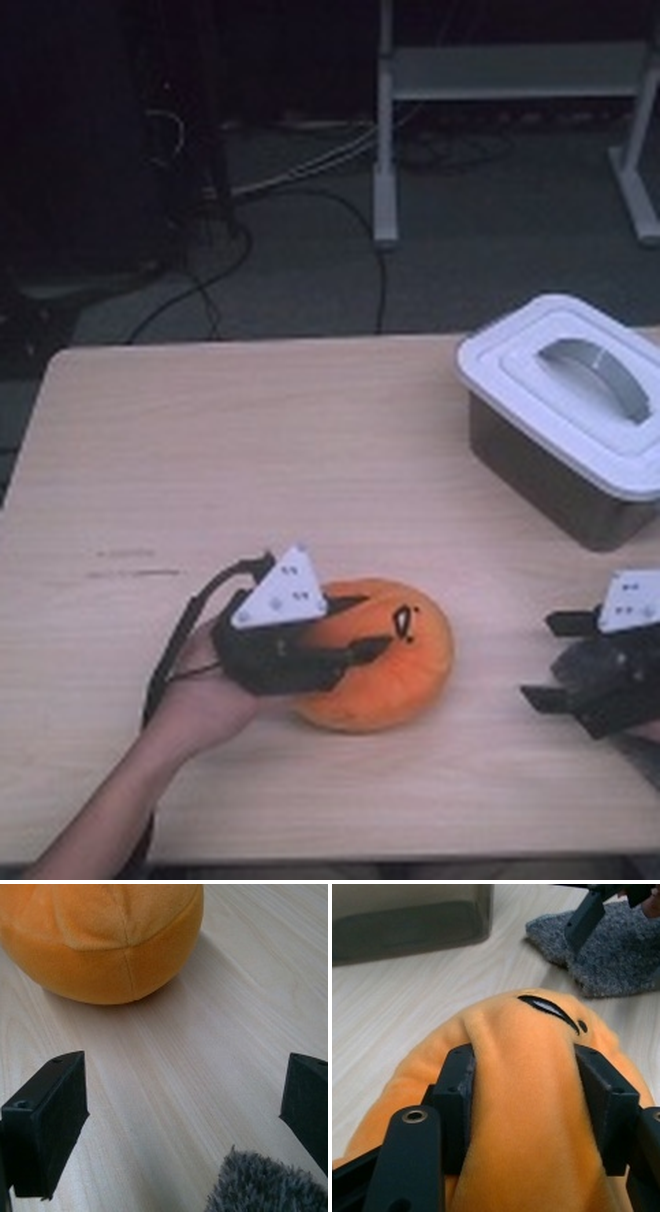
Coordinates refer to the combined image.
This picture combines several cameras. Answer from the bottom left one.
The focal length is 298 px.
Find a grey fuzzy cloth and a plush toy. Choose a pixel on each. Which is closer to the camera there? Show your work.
Grey fuzzy cloth: pixel (268, 1185), depth ≈ 11.0 cm
Plush toy: pixel (98, 936), depth ≈ 13.4 cm
Compare the depths: 11.0 < 13.4
Closer: grey fuzzy cloth
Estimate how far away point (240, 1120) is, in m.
0.15
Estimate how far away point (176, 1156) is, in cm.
14.2
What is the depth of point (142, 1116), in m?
0.15
